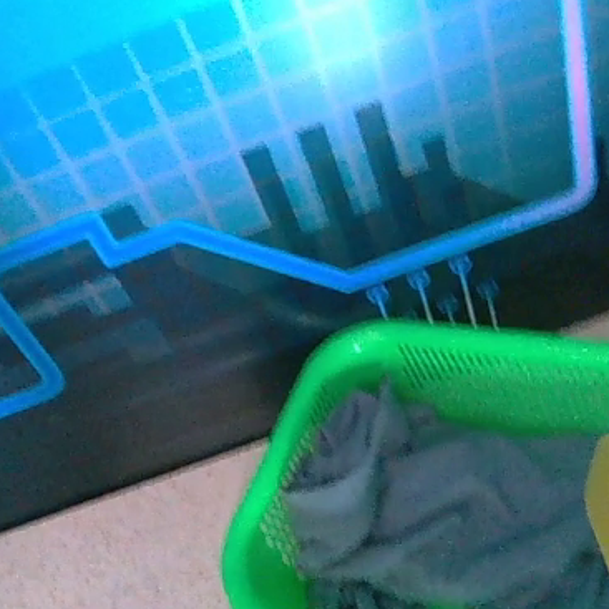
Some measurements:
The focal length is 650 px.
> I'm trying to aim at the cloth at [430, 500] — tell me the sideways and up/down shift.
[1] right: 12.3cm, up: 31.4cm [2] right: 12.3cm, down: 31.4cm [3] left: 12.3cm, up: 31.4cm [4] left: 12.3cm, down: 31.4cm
2
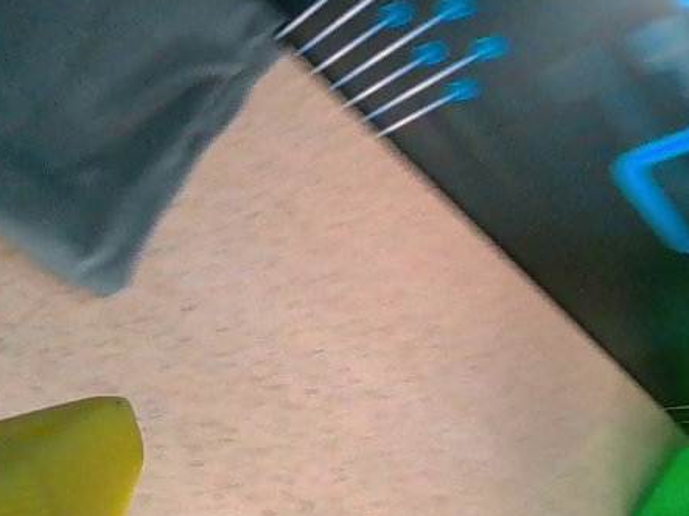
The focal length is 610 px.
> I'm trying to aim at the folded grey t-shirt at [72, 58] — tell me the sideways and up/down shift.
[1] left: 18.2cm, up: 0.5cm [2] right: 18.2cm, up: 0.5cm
1
